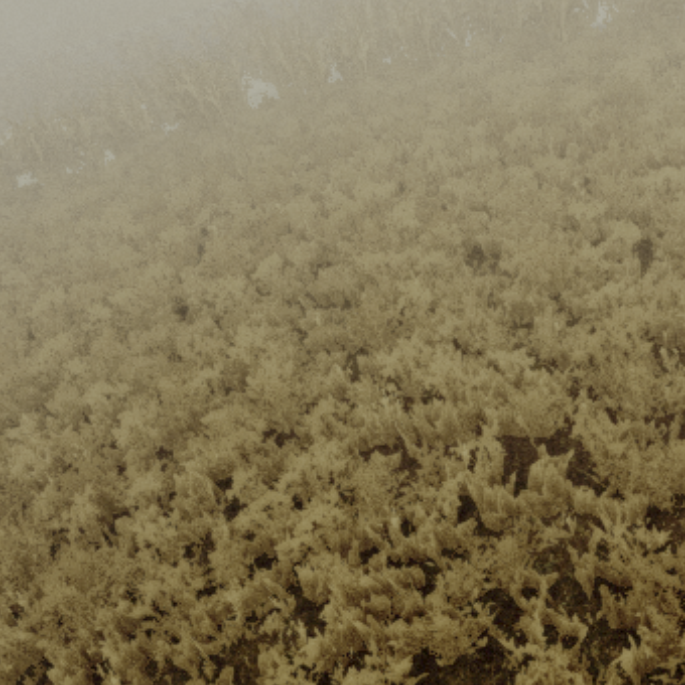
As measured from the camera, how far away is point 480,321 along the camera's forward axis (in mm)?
6838

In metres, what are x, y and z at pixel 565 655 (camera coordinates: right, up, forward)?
(1.30, -1.80, 3.83)

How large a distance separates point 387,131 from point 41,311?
699 centimetres

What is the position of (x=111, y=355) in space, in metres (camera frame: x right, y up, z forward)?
(-3.00, -0.14, 8.52)

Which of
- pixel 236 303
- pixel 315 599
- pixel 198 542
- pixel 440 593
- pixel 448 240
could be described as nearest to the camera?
pixel 440 593

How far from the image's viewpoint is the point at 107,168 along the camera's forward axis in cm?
1575

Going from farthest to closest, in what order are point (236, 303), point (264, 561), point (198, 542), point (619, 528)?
point (236, 303) > point (198, 542) > point (264, 561) > point (619, 528)

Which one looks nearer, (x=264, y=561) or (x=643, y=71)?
(x=264, y=561)

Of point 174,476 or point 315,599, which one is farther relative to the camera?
point 174,476

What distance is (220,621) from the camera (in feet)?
17.6

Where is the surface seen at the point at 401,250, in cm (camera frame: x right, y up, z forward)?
(80, 125, 855)

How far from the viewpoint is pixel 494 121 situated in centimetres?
1036

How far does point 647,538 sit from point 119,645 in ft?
12.9

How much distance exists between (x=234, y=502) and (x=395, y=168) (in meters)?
6.79

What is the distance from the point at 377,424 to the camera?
619cm

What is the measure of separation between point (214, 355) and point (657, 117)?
23.8 feet

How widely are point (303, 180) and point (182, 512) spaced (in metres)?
6.97

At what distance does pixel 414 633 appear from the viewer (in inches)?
177

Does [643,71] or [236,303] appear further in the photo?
[643,71]

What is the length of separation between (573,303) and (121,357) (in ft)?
18.6

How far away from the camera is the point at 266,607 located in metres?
5.29

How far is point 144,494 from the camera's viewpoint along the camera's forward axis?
21.1 ft

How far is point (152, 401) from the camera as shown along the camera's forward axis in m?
7.05
